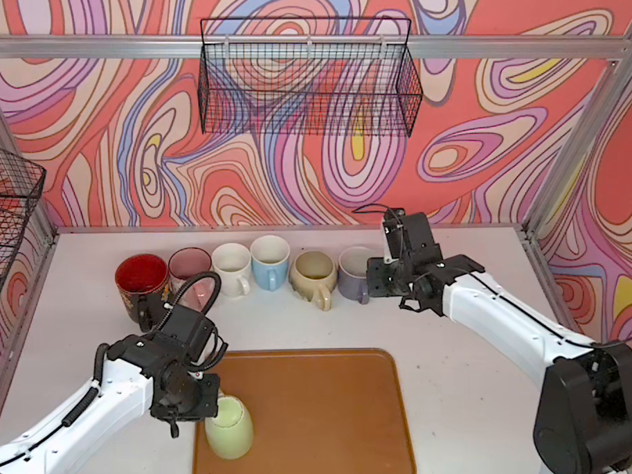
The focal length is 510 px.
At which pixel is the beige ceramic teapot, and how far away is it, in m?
(313, 269), 1.110 m
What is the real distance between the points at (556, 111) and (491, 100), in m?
0.140
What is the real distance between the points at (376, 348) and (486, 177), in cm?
49.4
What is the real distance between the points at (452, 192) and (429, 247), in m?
0.541
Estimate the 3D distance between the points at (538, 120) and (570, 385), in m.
0.772
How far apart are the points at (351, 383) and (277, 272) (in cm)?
26.4
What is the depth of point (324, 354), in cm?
101.3
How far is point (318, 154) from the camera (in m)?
1.119
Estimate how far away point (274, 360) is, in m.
0.988
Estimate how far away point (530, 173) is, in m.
1.166
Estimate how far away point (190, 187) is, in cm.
118.1
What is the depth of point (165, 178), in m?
1.164
